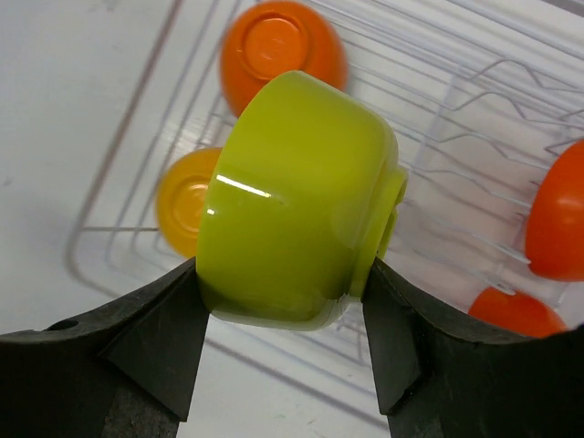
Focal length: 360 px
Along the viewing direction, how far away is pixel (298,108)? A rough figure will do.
115 mm
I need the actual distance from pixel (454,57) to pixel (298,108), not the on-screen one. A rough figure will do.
294 mm
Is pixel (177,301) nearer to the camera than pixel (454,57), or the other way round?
pixel (177,301)
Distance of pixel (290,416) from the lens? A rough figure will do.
354 mm
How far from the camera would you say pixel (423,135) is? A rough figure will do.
344 mm
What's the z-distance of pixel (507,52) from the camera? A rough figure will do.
336 mm
